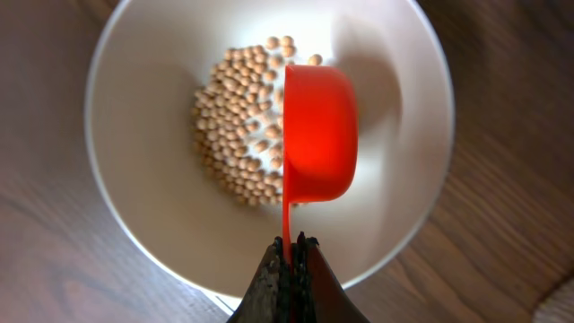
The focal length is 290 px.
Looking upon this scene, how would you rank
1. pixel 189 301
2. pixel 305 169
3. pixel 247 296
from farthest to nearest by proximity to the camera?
pixel 189 301
pixel 305 169
pixel 247 296

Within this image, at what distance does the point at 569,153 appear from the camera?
0.205m

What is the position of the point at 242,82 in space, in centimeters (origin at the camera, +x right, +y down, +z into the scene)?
(-2.7, -5.0, 18.8)

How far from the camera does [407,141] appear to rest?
5.58 inches

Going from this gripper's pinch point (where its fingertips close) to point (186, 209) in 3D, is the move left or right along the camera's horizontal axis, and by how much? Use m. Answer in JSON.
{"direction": "left", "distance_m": 0.058}

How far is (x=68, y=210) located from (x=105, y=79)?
192 millimetres

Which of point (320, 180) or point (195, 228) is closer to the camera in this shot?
point (320, 180)

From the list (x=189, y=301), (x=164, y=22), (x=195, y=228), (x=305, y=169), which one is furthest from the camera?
(x=189, y=301)

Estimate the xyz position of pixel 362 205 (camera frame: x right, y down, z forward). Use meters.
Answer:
(0.045, 0.026, 0.165)

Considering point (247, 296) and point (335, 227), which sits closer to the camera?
point (247, 296)

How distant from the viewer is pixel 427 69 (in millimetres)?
119

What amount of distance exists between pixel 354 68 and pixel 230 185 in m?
0.108

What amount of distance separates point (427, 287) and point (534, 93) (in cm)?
16.4

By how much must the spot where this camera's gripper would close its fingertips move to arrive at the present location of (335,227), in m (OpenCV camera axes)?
(0.030, 0.004, 0.075)

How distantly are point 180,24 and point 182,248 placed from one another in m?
0.120

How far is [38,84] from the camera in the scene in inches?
10.19

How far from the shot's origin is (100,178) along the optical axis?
14.5cm

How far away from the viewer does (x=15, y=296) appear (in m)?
0.292

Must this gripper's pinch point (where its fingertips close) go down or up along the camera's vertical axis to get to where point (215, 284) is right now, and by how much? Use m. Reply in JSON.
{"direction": "down", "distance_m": 0.027}

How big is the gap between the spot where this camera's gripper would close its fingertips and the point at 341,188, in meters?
0.035

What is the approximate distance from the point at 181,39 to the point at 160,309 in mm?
238

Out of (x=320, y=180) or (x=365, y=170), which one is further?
(x=365, y=170)

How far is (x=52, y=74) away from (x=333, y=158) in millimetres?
279

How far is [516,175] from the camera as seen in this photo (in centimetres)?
21.2

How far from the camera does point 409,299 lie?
23.5cm

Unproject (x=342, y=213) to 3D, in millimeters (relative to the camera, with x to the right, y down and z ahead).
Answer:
(35, 32, 174)

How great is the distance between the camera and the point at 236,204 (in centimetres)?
19.8
